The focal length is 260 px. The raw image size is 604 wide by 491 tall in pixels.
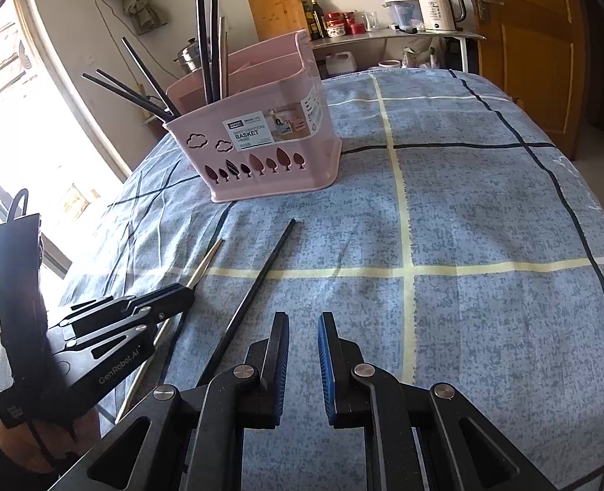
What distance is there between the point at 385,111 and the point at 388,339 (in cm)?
29.7

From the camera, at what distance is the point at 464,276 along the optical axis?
141 mm

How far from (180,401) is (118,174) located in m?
1.629

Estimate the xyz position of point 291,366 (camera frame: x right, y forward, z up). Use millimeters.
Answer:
(-6, 143, -72)

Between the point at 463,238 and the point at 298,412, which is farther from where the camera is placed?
the point at 463,238

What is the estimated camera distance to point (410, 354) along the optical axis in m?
0.125

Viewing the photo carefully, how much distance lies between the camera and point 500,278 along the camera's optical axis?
0.425 ft

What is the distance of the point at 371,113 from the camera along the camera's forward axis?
12.34 inches

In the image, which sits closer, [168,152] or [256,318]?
[256,318]

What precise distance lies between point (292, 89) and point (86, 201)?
4452 millimetres

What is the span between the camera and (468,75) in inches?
13.34

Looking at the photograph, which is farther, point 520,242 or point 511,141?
point 511,141

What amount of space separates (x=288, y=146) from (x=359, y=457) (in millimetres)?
231

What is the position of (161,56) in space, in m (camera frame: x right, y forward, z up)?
(-0.947, 1.231, 1.297)

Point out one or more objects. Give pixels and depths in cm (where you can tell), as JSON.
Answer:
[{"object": "wooden door", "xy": [527, 34]}, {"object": "basket", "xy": [260, 157], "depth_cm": 23.1}, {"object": "wooden chopstick", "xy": [206, 262], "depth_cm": 22.2}, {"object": "kettle", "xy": [437, 1]}, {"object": "blue checked cloth", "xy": [492, 224], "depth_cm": 15.3}, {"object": "black chopstick", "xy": [260, 276], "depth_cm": 19.4}]

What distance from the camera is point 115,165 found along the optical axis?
1.185 meters

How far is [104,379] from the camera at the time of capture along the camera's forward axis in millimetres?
92

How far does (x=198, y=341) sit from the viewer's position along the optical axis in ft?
0.568
